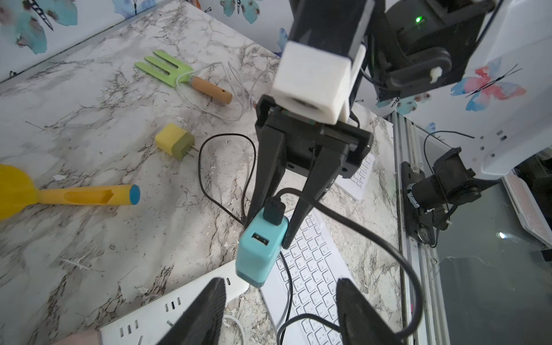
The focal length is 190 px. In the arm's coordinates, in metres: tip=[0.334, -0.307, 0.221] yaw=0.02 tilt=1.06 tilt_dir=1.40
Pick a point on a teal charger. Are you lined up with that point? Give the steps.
Teal charger: pixel (260, 248)
Going straight down, the gripper lands at: (232, 298)
Offset right in the image ≈ -0.004 m
Offset up in the image ≈ 0.023 m
Image right, in the arm's axes = (cos(yaw), sin(yaw)) = (cos(0.02), sin(0.02)) = (1.000, 0.020)
Image up, in the arm's axes = (-sin(yaw), cos(yaw)) = (-0.020, 1.000)
Move = offset right × image right + offset up × image up = -0.004 × (1.000, 0.020) + 0.023 × (-0.020, 1.000) = (-0.004, 0.023) m
New position = tip + move = (0.334, -0.307) + (-0.004, 0.023) = (0.330, -0.284) m
Length of the move = √((-0.004)² + 0.023²) = 0.023 m
Lined up (within 0.02 m)? 0.023 ≥ 0.02, so no
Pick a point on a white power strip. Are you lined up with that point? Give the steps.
White power strip: pixel (149, 319)
Going straight down, the gripper lands at: (232, 298)
Offset right in the image ≈ -0.087 m
Offset up in the image ≈ -0.019 m
Image right, in the arm's axes = (cos(yaw), sin(yaw)) = (cos(0.02), sin(0.02)) = (1.000, 0.020)
Image up, in the arm's axes = (-sin(yaw), cos(yaw)) = (-0.020, 1.000)
Move = offset right × image right + offset up × image up = -0.087 × (1.000, 0.020) + (-0.019) × (-0.020, 1.000) = (-0.087, -0.021) m
New position = tip + move = (0.334, -0.307) + (-0.087, -0.021) = (0.247, -0.328) m
Length of the move = √((-0.087)² + (-0.021)²) = 0.089 m
Lined up (within 0.02 m)? 0.089 ≥ 0.02, so no
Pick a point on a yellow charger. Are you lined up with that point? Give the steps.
Yellow charger: pixel (174, 143)
Going straight down, the gripper lands at: (232, 298)
Offset right in the image ≈ -0.117 m
Offset up in the image ≈ 0.196 m
Image right, in the arm's axes = (cos(yaw), sin(yaw)) = (cos(0.02), sin(0.02)) = (1.000, 0.020)
Image up, in the arm's axes = (-sin(yaw), cos(yaw)) = (-0.020, 1.000)
Move = offset right × image right + offset up × image up = -0.117 × (1.000, 0.020) + 0.196 × (-0.020, 1.000) = (-0.121, 0.194) m
New position = tip + move = (0.334, -0.307) + (-0.121, 0.194) = (0.213, -0.113) m
Length of the move = √((-0.121)² + 0.194²) = 0.229 m
Lined up (within 0.02 m)? 0.229 ≥ 0.02, so no
